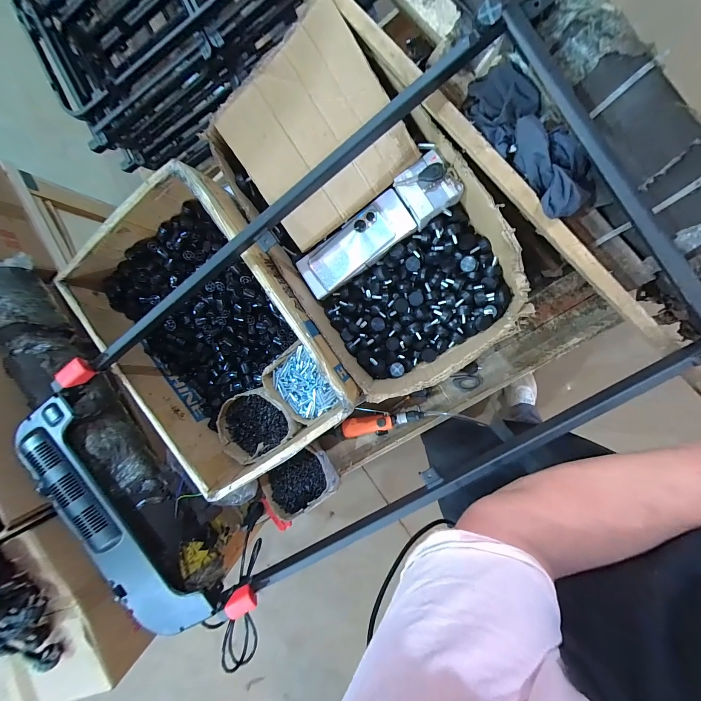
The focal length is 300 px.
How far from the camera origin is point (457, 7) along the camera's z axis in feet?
1.399

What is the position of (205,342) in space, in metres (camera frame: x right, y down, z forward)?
(-0.307, -0.017, 0.637)

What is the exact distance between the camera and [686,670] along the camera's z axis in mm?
165

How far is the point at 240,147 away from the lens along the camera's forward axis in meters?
0.516

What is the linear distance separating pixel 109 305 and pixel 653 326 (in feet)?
3.025

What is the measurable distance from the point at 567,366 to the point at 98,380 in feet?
4.695

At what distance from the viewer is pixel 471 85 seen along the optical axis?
42.2 cm

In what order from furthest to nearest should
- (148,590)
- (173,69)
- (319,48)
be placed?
(173,69), (148,590), (319,48)

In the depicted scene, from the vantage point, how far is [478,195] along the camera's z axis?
1.509 ft

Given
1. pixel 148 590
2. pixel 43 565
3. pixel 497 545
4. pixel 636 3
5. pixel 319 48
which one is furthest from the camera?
pixel 636 3

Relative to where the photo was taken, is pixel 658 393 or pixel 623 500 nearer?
pixel 623 500

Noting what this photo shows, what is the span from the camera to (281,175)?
1.710 ft

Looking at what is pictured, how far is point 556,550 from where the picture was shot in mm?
259

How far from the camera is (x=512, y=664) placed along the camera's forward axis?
0.590ft

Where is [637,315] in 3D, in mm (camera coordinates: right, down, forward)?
(382, -46, 400)

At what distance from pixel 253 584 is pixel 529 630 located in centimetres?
48.8

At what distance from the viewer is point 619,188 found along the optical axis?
0.354 meters

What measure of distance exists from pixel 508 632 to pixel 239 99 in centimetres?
72.1

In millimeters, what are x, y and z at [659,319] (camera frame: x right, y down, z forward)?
(502, -51, 487)

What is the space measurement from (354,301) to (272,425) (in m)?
0.311

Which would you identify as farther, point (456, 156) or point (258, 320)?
point (258, 320)

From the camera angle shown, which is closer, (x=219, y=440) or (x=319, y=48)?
(x=319, y=48)

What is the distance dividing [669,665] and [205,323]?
70.8cm
